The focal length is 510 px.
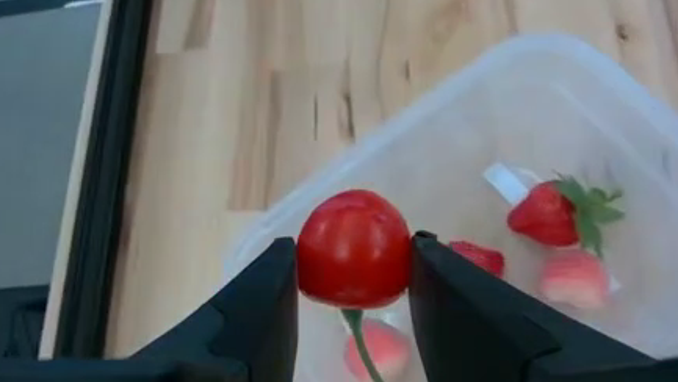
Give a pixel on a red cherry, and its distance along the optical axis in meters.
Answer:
(353,248), 0.101 meters

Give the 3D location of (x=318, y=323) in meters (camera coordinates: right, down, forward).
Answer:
(-0.011, 0.070, 0.270)

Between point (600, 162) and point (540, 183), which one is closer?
point (540, 183)

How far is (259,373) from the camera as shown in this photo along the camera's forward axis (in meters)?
0.064

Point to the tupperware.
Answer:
(652, 152)

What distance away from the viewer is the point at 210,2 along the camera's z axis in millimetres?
346

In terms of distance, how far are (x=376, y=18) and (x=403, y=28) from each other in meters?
0.019

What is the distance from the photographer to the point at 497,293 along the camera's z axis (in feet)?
0.258

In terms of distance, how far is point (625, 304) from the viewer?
9.72 inches

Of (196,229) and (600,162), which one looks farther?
(196,229)

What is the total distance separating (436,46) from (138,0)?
0.213 m

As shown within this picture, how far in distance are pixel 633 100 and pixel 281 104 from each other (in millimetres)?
189

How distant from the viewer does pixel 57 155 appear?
1301mm

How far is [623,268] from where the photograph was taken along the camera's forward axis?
252mm

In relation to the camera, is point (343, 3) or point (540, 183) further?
point (343, 3)

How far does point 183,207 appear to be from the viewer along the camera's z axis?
30.5 centimetres

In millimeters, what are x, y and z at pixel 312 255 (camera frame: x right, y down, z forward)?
(-6, 13, 103)

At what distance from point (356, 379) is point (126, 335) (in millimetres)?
136

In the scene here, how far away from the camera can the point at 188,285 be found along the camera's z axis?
0.951ft
